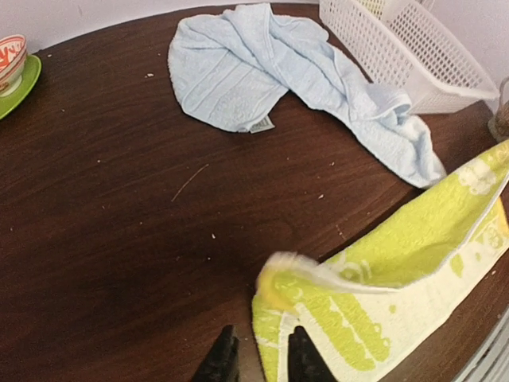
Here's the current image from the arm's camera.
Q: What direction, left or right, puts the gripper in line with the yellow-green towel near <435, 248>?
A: Right
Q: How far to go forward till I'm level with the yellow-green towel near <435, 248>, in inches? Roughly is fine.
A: 6 in
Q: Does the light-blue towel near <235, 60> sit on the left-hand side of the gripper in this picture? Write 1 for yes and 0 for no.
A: 1
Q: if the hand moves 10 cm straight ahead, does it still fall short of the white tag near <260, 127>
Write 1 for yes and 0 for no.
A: 1
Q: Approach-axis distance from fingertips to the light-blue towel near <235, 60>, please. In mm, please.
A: 329 mm
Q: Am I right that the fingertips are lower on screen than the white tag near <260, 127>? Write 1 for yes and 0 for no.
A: 1
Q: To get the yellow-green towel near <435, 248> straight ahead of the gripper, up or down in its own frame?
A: Down
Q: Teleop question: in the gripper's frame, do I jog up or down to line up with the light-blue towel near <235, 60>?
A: Up
